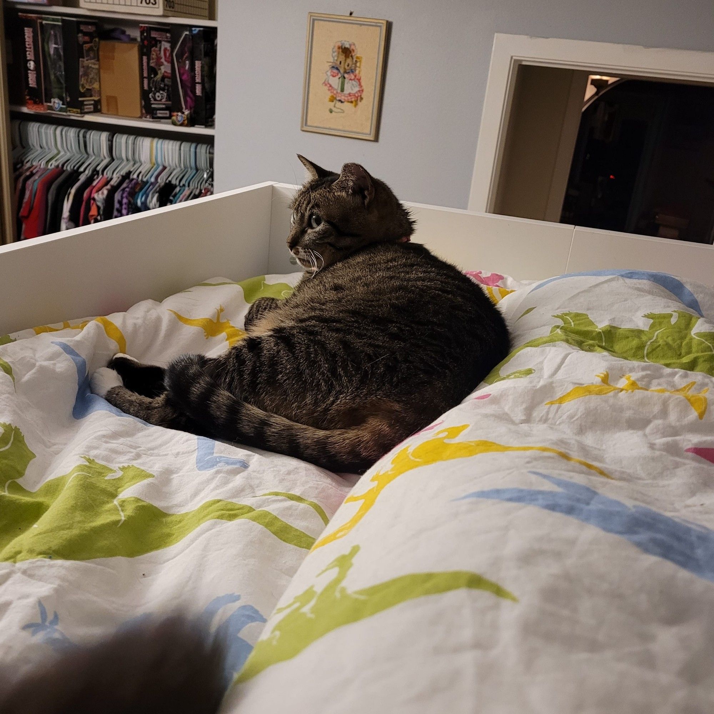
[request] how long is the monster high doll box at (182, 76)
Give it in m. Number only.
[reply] 0.32
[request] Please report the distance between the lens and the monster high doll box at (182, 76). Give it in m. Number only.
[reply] 3.09
